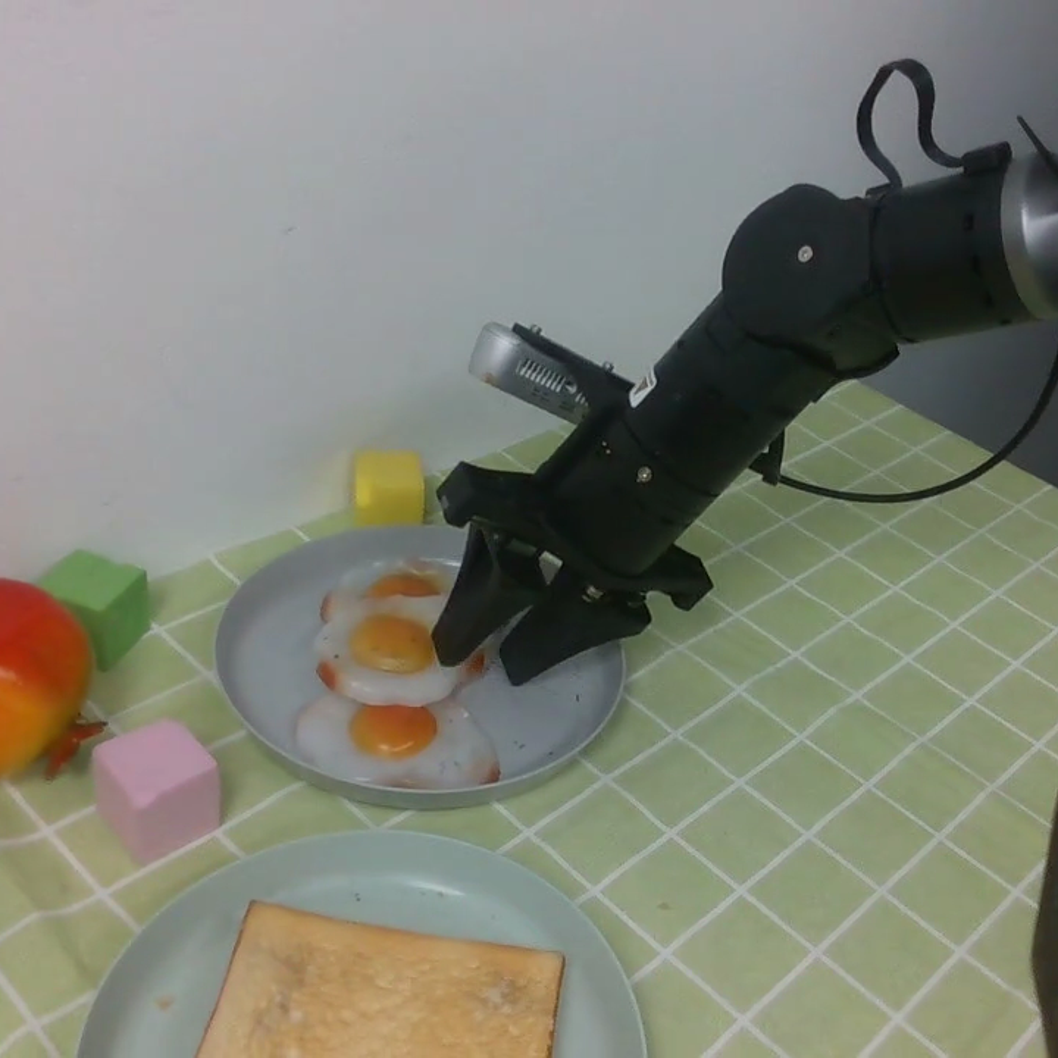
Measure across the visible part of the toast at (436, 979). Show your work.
Real span ≈ 11.5 cm
Opposite edges: (225, 979), (562, 979)
Span in pixels = 562 − 225 = 337 px
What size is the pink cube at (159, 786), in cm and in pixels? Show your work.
Real span ≈ 5.0 cm
Opposite edges: (98, 813), (214, 764)
Span in pixels = √((214 − 98)² + (813 − 764)²) = 126 px
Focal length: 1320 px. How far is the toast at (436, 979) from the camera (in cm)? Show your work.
Distance from the camera = focal length × real span ÷ span in pixels = 1320 × 11.5 ÷ 337 = 45.0 cm
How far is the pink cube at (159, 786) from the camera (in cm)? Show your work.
Distance from the camera = focal length × real span ÷ span in pixels = 1320 × 5.0 ÷ 126 = 52.4 cm
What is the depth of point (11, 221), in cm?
50.9
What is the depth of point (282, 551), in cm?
64.9
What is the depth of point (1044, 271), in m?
0.460
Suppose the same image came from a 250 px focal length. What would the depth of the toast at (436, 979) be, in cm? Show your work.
Distance from the camera = focal length × real span ÷ span in pixels = 250 × 11.5 ÷ 337 = 8.5 cm
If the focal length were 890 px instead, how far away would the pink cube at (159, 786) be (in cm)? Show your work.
Distance from the camera = focal length × real span ÷ span in pixels = 890 × 5.0 ÷ 126 = 35.3 cm
